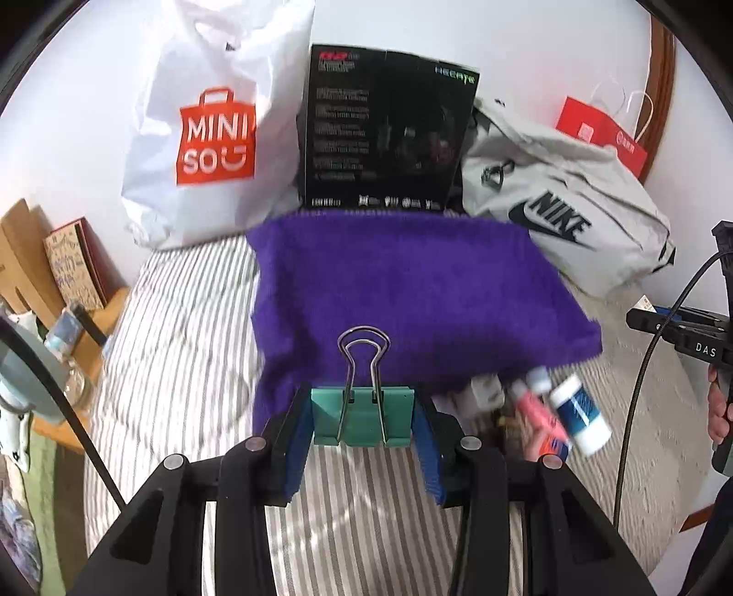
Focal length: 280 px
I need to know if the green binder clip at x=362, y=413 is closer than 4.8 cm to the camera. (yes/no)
no

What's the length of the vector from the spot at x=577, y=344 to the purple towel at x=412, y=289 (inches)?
7 in

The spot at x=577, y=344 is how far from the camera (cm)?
22 cm

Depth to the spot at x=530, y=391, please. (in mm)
214 mm

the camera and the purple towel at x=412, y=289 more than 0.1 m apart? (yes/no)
yes

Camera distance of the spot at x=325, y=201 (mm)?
361 mm

